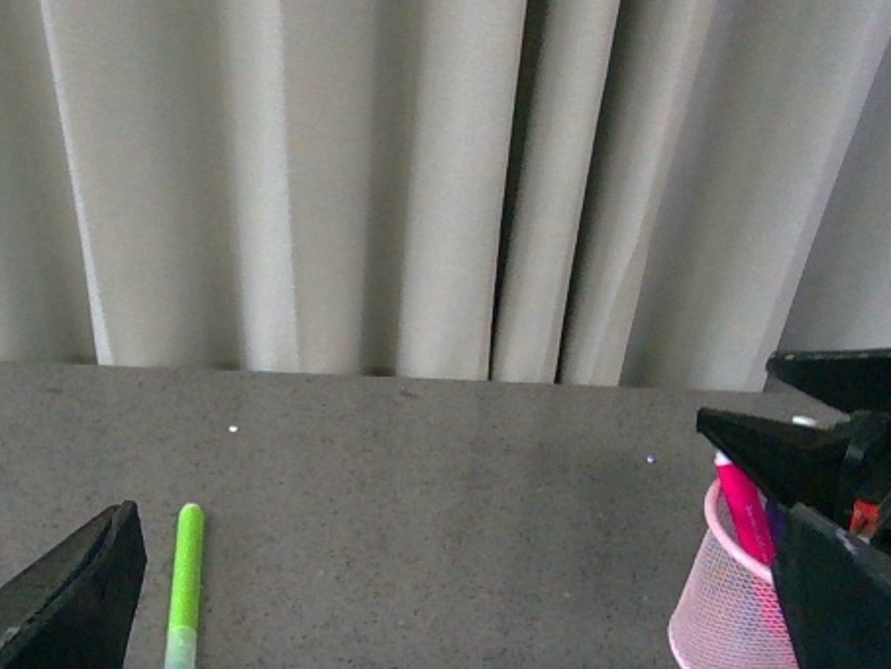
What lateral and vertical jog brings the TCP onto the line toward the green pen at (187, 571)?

Left: 4.7 inches and down: 10.1 inches.

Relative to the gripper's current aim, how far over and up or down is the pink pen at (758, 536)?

Right: 6.4 inches and down: 6.7 inches.

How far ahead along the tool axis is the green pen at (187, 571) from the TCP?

10.1 inches.

